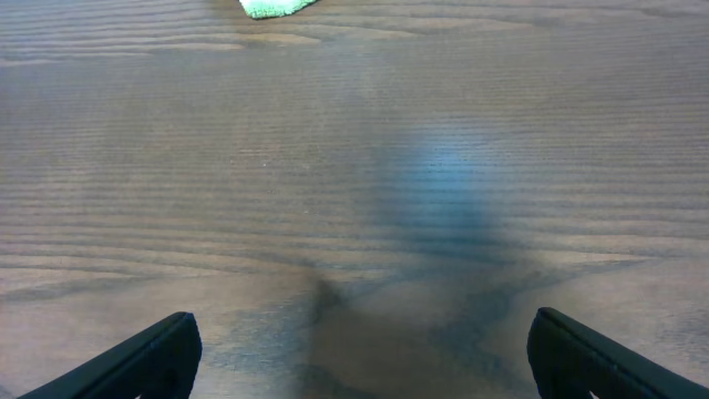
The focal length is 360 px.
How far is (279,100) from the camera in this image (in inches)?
9.75

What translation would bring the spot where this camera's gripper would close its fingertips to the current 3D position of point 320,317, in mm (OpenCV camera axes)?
(-17, 24, 81)

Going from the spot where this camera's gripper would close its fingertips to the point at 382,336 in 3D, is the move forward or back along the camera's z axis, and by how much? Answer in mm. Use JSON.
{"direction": "forward", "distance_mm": 74}

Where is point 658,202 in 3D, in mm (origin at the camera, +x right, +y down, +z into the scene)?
(161, 1, 191)

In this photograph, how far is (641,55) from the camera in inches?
9.51

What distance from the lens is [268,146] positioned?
0.229 meters

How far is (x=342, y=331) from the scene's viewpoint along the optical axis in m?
0.172

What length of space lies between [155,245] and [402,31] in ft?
0.738

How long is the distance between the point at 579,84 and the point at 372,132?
0.460 feet

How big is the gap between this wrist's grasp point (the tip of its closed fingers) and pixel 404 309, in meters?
0.085

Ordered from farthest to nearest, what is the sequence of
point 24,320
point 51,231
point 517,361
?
point 51,231, point 24,320, point 517,361

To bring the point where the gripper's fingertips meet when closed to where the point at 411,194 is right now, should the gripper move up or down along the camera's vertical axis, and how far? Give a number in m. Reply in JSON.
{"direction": "up", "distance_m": 0.037}

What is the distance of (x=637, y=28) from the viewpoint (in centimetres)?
25.5

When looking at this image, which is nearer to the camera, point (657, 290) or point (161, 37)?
point (657, 290)

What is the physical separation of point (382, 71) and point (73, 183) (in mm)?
216

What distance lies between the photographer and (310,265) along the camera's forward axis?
189 millimetres

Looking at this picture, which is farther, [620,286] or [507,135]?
[507,135]

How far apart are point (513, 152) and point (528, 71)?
71 millimetres

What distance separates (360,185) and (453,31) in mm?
149

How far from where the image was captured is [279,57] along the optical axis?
269mm

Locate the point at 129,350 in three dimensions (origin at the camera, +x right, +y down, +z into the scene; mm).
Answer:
(-46, 30, 71)

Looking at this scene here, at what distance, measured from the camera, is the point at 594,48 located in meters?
0.249

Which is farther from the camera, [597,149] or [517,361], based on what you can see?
[597,149]

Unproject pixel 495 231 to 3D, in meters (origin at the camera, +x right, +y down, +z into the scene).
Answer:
(0.073, 0.016, 0.190)

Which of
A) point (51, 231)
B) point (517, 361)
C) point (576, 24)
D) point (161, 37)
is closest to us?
point (517, 361)

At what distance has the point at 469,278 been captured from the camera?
0.179 meters

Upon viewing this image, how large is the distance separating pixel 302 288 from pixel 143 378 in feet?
0.364
